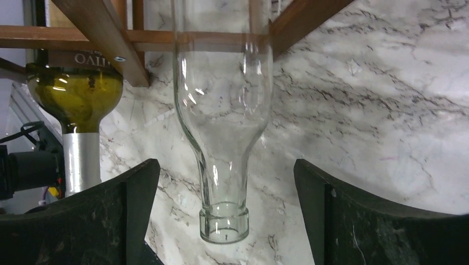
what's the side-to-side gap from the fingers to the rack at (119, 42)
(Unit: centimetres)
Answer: 6.4 cm left.
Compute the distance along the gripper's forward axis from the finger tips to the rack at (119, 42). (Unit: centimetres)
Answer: About 5.2 cm.
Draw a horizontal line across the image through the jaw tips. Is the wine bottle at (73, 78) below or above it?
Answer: Above.
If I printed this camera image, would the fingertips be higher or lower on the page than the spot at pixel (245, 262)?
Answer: Higher.
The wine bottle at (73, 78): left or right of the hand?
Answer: Left.
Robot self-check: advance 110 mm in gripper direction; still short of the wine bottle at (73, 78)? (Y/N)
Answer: N.
